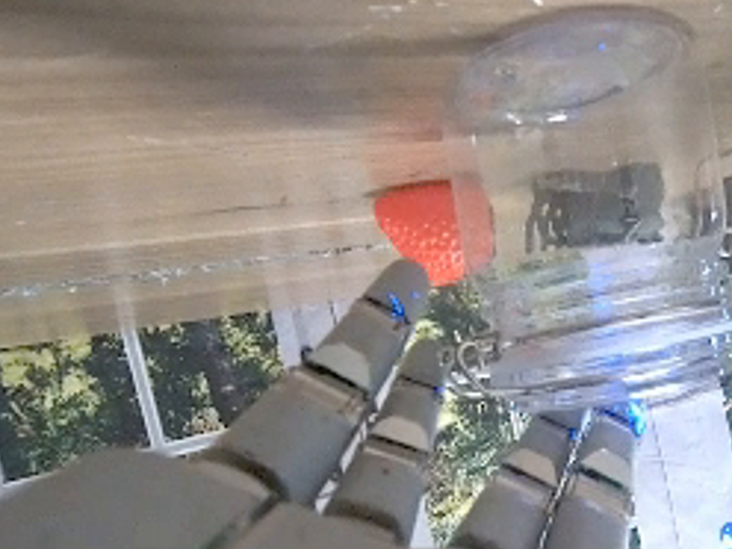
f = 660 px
Query: How far into the scene is the point at (494,432), counting from the camera?
[a] 33.1 cm [b] 97.6 cm [c] 47.4 cm [d] 68.1 cm
Result: [d]
Query: Could you estimate how far the point at (476,453) is from the camera?
[a] 67.7 cm [b] 137.5 cm [c] 33.3 cm [d] 16.4 cm
Result: [a]
Query: how far away is the point at (476,453) from the point at (110,388)
[a] 33.2 cm [b] 17.8 cm
Result: [a]
Query: distance from camera to the point at (261,361)?
[a] 67.3 cm [b] 217.7 cm [c] 121.0 cm
Result: [a]
Query: how about the point at (110,388), is it farther than 150 cm from the camera
[a] No [b] Yes
Result: [a]
